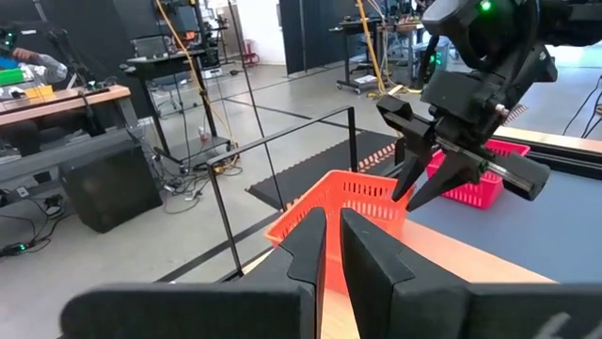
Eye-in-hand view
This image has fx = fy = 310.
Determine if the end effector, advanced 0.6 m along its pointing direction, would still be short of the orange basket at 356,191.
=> no
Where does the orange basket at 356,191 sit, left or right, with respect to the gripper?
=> right
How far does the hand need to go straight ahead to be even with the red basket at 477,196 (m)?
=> about 0.321 m
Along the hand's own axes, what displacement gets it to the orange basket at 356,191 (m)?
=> right 0.058 m; down 0.106 m; forward 0.273 m
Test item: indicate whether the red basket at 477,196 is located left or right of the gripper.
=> right
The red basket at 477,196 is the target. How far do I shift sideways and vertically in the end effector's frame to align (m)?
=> right 0.251 m; down 0.134 m
